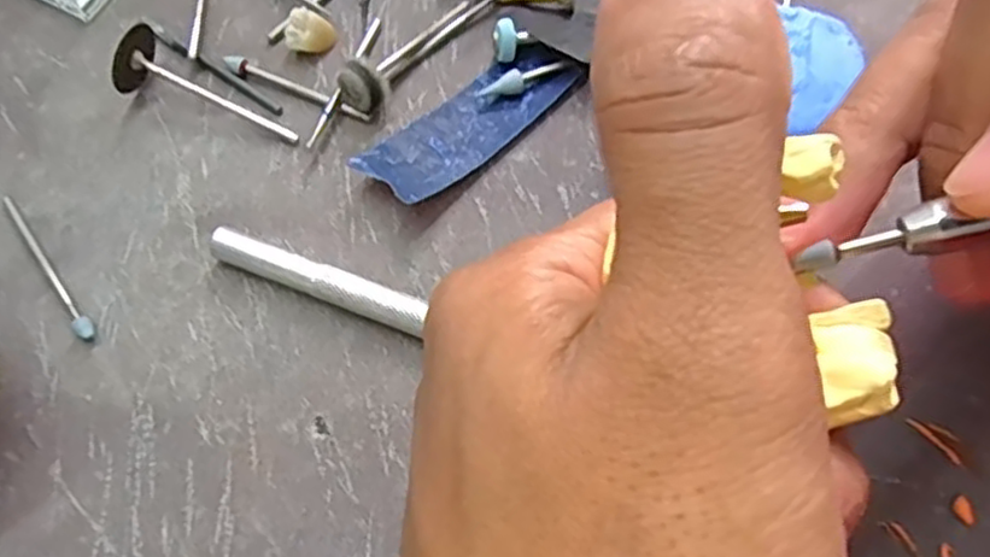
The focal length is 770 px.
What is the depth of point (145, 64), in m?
0.180
